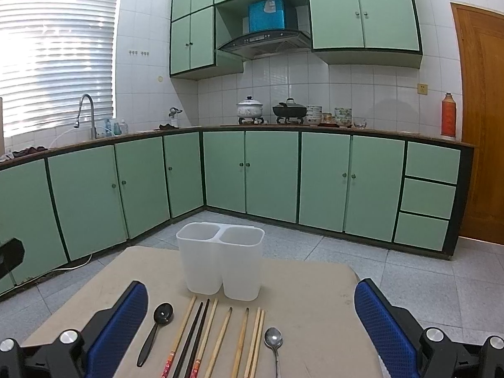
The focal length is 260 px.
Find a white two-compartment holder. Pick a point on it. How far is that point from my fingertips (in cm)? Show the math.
Where the fingertips would meet: pixel (253, 279), depth ≈ 12.9 cm
White two-compartment holder: pixel (219, 254), depth ≈ 41.9 cm
Ahead = object depth − fingertip depth = 41.9 − 12.9 = 29.0 cm
Right of the fingertips ≈ -5.3 cm
Down from the fingertips ≈ 4.0 cm
Total distance = √(ahead² + right² + down²) = √(29.0² + (-5.3)² + 4.0²) = 29.8 cm
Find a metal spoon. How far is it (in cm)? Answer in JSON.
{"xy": [272, 335], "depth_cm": 35.3}
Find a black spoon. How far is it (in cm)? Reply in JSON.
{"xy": [163, 314], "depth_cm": 38.6}
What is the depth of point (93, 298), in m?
0.421
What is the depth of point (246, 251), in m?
0.402
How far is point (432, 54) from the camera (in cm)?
137.3
